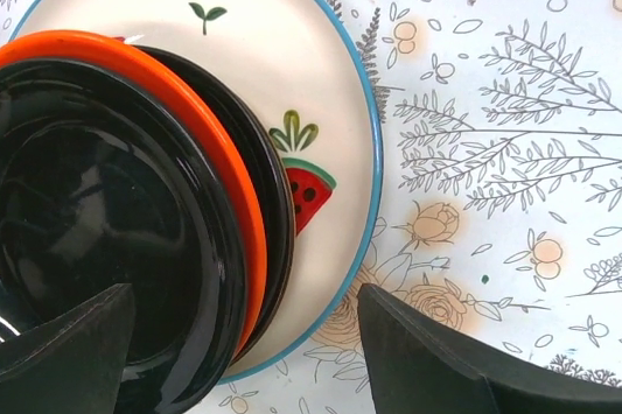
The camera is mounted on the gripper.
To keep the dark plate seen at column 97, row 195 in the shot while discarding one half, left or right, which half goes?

Right.

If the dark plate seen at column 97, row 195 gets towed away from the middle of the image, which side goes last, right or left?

Right.

